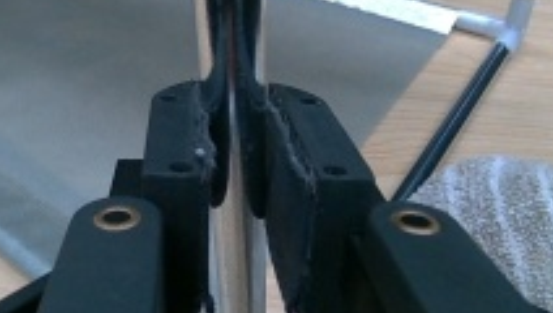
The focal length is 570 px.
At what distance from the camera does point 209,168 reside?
0.266 feet

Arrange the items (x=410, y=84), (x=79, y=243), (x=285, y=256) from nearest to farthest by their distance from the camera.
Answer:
(x=79, y=243), (x=285, y=256), (x=410, y=84)

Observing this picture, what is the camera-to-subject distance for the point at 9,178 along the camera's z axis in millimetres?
240

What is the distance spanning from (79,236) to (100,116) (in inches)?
8.59

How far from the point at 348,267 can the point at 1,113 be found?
24.6 centimetres

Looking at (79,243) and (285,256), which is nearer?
(79,243)

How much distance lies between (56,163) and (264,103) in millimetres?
182

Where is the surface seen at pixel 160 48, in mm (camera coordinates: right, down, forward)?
(-67, -62, 319)

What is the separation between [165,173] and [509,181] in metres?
0.203

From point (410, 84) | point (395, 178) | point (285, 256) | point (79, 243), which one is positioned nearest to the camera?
point (79, 243)

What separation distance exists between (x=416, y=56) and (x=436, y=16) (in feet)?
0.155

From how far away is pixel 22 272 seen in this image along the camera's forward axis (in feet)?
0.676

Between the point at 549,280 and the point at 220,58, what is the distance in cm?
17.4

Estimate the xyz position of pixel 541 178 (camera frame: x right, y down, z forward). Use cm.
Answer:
(10.6, 0.8, 25.1)

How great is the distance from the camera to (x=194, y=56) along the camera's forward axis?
31.4 centimetres

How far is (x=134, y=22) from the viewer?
33.9 centimetres

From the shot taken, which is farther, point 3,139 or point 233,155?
point 3,139

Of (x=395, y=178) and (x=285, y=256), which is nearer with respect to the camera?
(x=285, y=256)

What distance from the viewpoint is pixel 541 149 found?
269 mm

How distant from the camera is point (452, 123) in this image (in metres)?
0.276

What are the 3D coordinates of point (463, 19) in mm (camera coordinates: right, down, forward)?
(108, -81, 348)

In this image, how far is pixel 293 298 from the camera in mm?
85

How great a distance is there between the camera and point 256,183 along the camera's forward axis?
10.0cm
